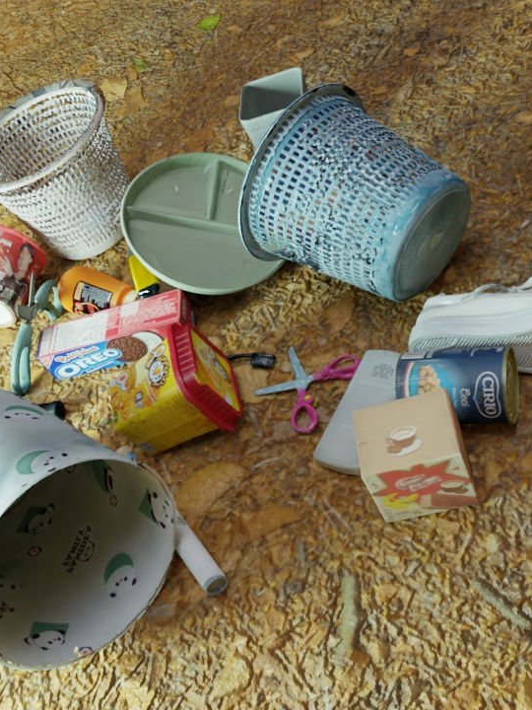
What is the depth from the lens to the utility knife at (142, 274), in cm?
123.8
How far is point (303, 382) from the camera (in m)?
1.016
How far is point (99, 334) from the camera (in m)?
1.145
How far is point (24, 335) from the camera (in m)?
1.210
